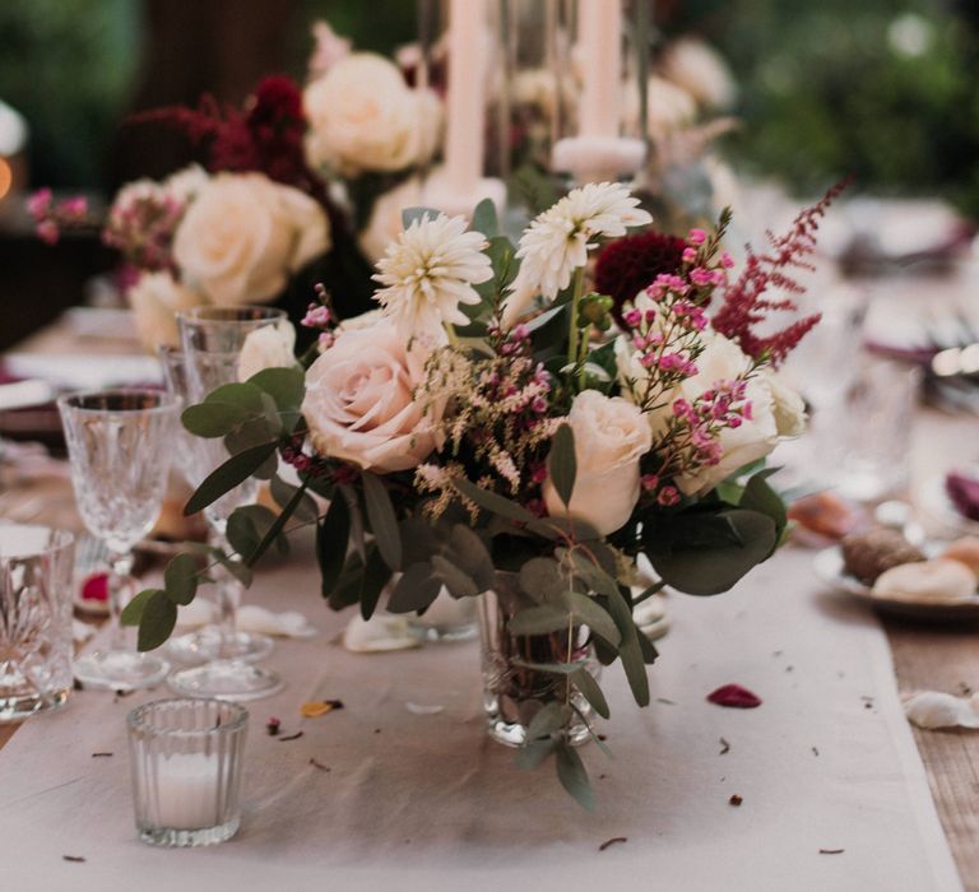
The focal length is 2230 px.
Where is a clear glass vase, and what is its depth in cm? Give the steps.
Pixel: (518, 678)
Endpoints: (496, 576), (571, 744)
Size in pixels = √((571 - 496)² + (744 - 576)²) = 184 px
True size ≈ 8.7 cm
Depth = focal length · true size / size in pixels = 2230 · 8.7 / 184 = 105.4 cm
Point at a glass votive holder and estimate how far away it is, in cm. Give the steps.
Pixel: (186, 770)
Endpoints: (184, 845), (189, 698)
Size in pixels = √((189 - 184)² + (845 - 698)²) = 147 px
True size ≈ 6.2 cm
Depth = focal length · true size / size in pixels = 2230 · 6.2 / 147 = 94.1 cm
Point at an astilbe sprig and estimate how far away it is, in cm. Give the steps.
Pixel: (776, 277)
Endpoints: (743, 349), (843, 180)
Size in pixels = √((843 - 743)² + (349 - 180)²) = 196 px
True size ≈ 9.0 cm
Depth = focal length · true size / size in pixels = 2230 · 9.0 / 196 = 102.4 cm
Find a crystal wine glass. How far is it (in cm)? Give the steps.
Pixel: (208, 375)
Endpoints: (219, 310), (227, 696)
Size in pixels = √((227 - 219)² + (696 - 310)²) = 386 px
True size ≈ 19.7 cm
Depth = focal length · true size / size in pixels = 2230 · 19.7 / 386 = 113.8 cm
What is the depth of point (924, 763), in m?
1.04
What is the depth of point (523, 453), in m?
0.97
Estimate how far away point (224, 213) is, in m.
1.44
